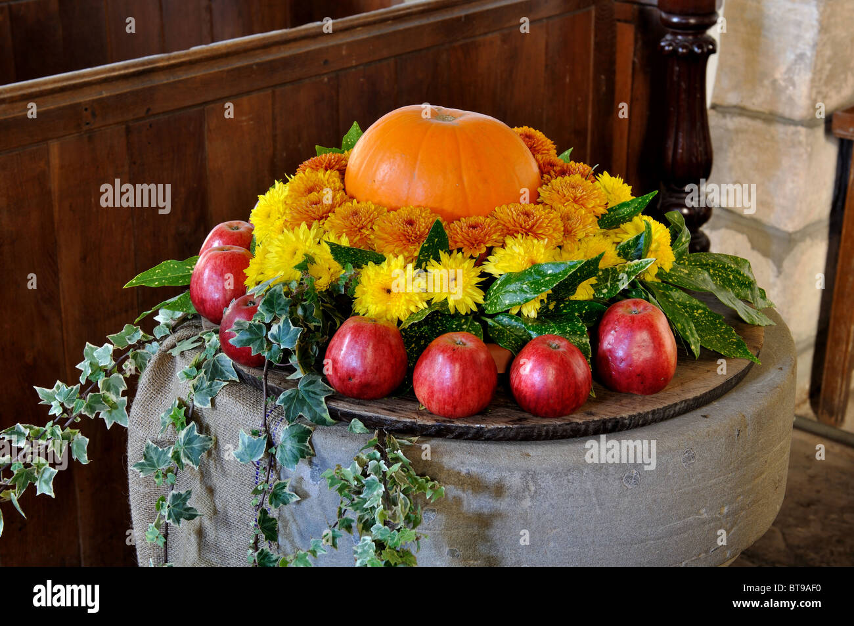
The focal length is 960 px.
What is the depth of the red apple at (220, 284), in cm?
136.6
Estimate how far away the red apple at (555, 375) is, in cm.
116.3
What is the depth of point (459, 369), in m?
1.158
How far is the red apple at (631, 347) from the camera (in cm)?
121.9
